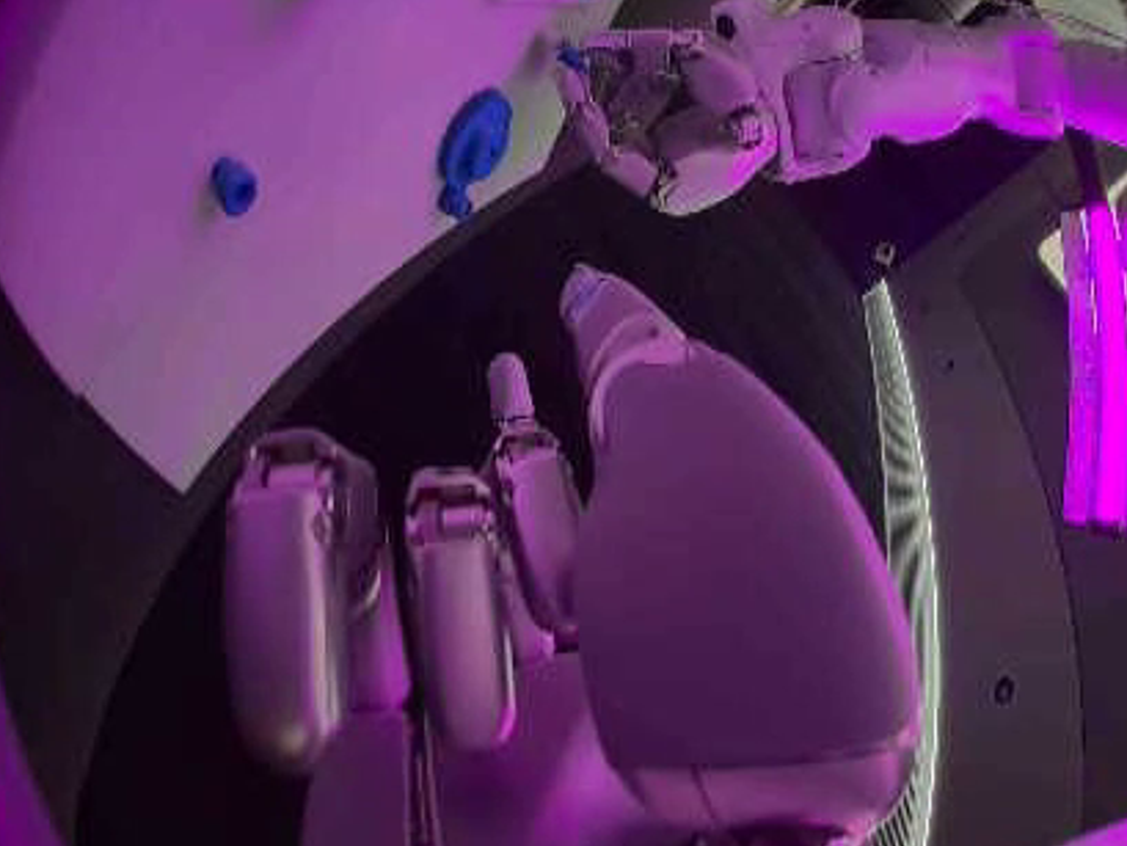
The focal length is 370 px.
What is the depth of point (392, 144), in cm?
15.6
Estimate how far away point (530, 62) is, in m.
0.206
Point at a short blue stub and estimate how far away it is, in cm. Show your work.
Location: (472, 144)
Endpoints: (441, 208), (499, 93)
Apparent span = sqrt((499 - 441)^2 + (208 - 93)^2) = 129 px
True span ≈ 7.7 cm
Depth = focal length * true span / apparent span = 370 * 7.7 / 129 = 22.1 cm
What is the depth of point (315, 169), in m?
0.120
